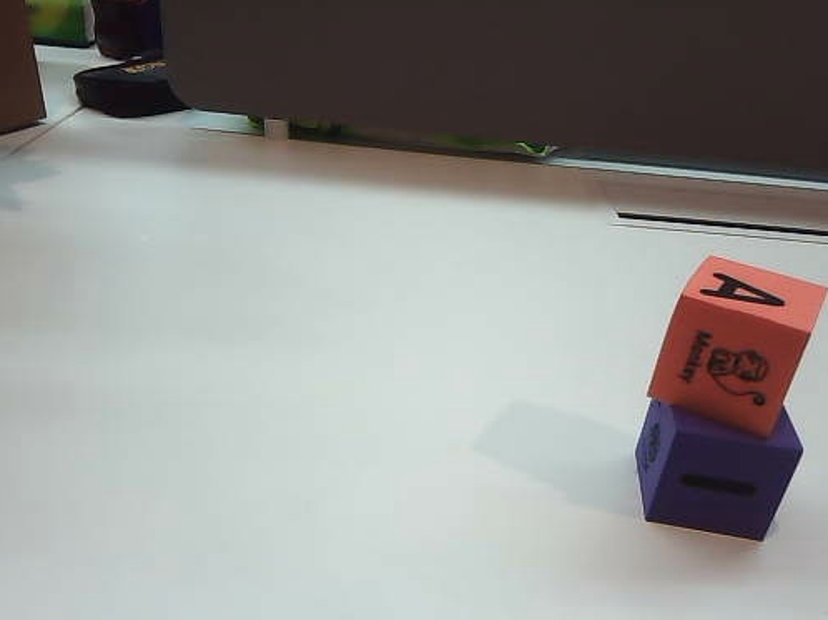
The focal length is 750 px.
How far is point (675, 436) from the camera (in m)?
0.307
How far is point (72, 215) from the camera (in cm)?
54.5
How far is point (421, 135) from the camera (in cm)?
75.2
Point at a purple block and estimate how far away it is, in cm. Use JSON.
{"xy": [710, 476], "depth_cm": 31.5}
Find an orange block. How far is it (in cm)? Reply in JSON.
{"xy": [744, 318], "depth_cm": 29.1}
